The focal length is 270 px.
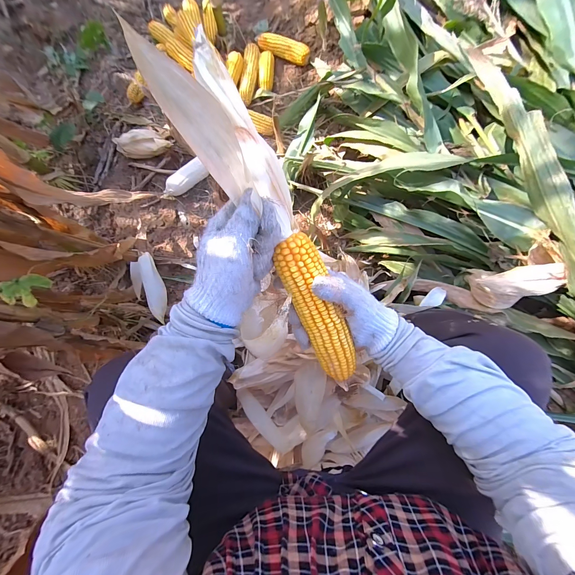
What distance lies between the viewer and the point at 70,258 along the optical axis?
1.710 feet

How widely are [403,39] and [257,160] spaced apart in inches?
25.04

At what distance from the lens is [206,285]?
25.8 cm

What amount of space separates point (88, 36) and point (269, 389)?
4.291ft

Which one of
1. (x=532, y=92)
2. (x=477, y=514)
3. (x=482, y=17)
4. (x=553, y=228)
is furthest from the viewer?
(x=482, y=17)

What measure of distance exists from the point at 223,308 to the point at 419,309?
520 mm

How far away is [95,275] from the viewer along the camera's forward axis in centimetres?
88.0

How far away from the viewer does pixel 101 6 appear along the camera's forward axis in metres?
0.97

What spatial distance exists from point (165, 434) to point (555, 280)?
0.75 metres

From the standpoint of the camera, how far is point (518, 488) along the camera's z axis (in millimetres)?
262

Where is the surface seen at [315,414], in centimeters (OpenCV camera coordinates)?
(6.5, 29.4, 63.0)

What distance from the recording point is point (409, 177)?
0.65 metres

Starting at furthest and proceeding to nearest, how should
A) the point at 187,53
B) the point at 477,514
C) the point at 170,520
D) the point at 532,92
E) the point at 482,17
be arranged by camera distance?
the point at 187,53, the point at 482,17, the point at 532,92, the point at 477,514, the point at 170,520

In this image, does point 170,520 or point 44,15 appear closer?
point 170,520

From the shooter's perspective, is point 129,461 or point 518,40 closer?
point 129,461

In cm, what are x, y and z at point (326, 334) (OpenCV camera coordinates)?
(4.6, 5.5, 32.1)

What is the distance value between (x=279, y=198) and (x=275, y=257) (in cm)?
6.4

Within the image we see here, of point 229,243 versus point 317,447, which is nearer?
point 229,243

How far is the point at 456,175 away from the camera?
62.1cm

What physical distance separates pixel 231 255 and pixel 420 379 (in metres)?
0.26

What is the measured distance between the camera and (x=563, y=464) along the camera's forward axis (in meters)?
0.25

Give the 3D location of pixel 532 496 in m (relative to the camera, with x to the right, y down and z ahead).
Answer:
(0.222, 0.189, 0.246)

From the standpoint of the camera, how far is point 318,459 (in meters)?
0.66
